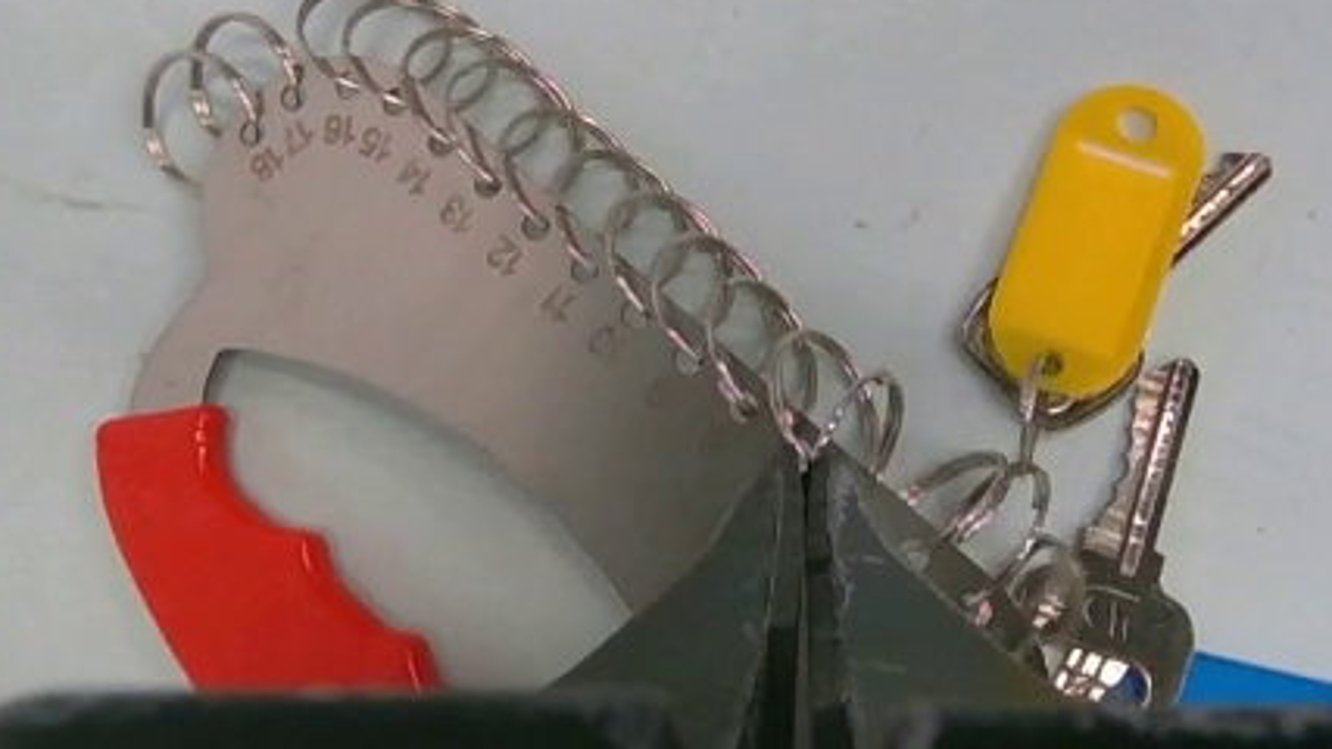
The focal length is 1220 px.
The yellow tag measures one inch across.
The camera depth at the yellow tag is seven inches.
Judging from the image, the yellow tag is about two inches long.
